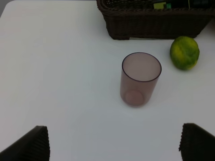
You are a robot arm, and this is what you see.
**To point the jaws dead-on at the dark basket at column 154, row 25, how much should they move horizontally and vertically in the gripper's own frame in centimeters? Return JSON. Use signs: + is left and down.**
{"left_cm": -10.6, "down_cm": -0.9}

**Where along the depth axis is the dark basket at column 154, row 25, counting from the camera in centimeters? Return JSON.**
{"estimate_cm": 48.1}

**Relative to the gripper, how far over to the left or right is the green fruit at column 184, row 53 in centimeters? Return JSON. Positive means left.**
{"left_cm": -15.7}

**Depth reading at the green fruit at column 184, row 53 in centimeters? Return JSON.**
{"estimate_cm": 43.0}

